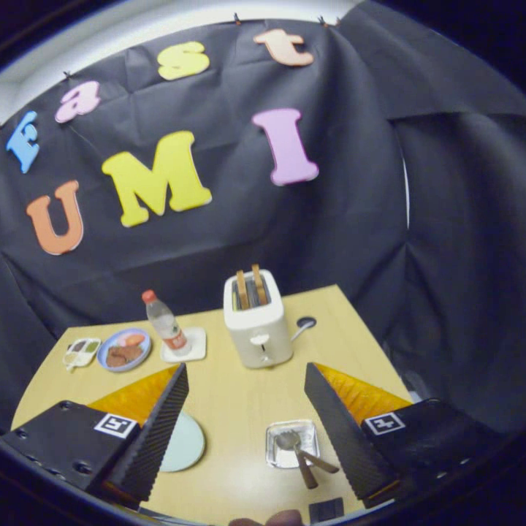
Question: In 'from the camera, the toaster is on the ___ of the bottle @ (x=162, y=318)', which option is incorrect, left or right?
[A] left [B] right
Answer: [A]

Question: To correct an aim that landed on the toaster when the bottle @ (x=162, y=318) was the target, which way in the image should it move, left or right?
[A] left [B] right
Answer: [A]

